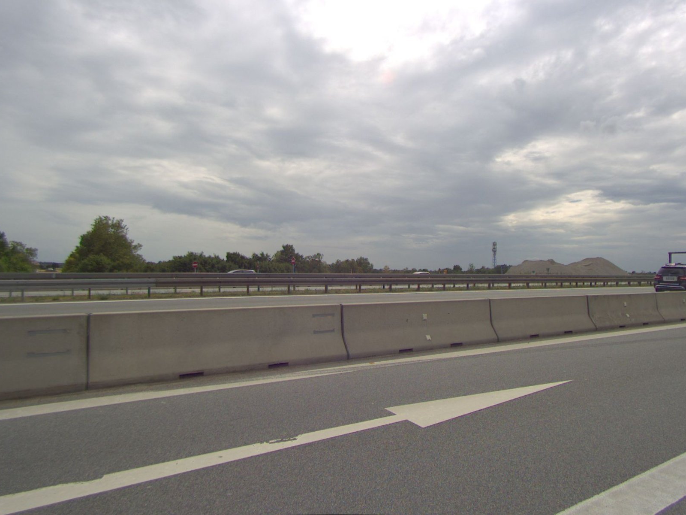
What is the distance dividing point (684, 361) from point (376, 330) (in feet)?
15.9

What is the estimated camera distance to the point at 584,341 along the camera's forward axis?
8224 mm

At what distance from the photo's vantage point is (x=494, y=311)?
8701mm

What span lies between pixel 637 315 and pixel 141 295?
15782 mm

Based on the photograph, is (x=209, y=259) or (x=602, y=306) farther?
(x=209, y=259)

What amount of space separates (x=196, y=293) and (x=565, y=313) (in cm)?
1314

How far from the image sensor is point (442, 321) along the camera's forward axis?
796 cm

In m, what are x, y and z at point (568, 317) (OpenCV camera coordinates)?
(5.27, 1.35, 9.87)

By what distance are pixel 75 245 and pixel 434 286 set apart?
2335 inches

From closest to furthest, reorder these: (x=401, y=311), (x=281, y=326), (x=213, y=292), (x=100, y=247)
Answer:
(x=281, y=326) < (x=401, y=311) < (x=213, y=292) < (x=100, y=247)

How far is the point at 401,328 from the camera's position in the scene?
7.41 meters

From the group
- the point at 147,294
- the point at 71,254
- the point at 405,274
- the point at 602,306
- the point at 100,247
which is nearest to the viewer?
the point at 602,306

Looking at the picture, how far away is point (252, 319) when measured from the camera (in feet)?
19.6

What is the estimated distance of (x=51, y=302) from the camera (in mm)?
12640

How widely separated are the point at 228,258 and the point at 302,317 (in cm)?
5864

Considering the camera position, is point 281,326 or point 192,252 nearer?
point 281,326

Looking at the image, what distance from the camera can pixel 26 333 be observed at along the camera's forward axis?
4623mm

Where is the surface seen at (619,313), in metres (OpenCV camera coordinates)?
(7.22, 1.40, 11.05)

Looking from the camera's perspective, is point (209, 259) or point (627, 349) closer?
point (627, 349)

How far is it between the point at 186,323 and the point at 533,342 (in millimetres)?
6312

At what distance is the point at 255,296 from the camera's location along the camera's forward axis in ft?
52.5

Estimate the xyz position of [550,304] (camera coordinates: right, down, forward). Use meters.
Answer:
(4.73, 1.02, 9.65)

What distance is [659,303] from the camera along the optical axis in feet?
40.9
